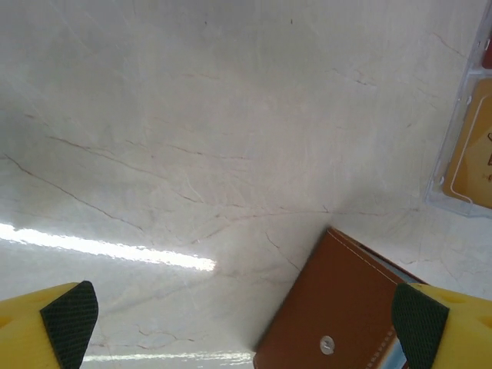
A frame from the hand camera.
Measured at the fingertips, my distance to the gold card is 218 mm.
